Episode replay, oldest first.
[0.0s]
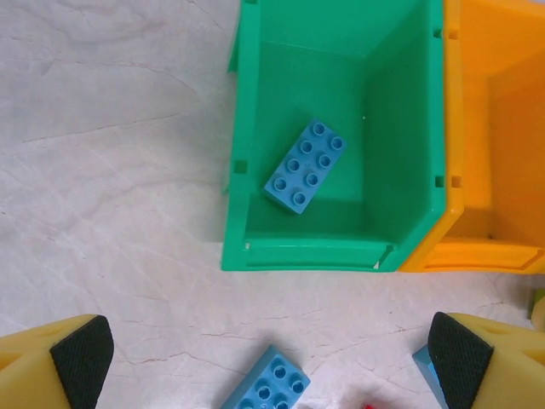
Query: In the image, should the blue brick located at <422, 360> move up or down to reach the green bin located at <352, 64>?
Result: up
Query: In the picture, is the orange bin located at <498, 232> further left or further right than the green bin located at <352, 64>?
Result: right
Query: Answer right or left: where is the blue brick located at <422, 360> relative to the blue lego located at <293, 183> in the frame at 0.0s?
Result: right
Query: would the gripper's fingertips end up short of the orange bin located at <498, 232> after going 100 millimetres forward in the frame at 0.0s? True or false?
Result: True.
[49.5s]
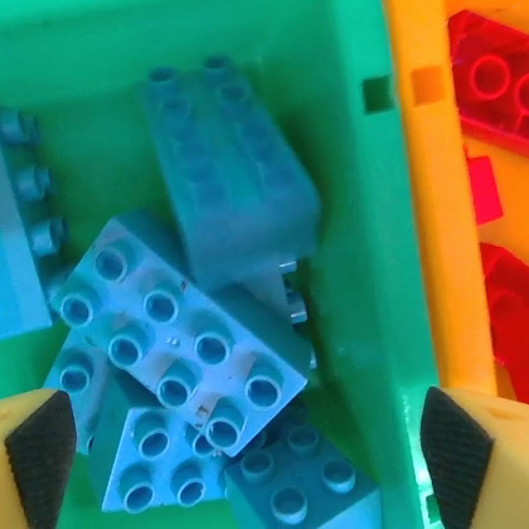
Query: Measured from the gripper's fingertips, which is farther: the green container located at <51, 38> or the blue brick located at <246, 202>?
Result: green container
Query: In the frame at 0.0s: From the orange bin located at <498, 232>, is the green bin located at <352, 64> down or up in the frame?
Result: up
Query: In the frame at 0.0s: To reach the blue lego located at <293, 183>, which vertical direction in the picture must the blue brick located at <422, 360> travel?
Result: up
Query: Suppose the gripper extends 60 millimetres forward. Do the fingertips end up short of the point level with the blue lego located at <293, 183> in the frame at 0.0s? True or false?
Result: True.
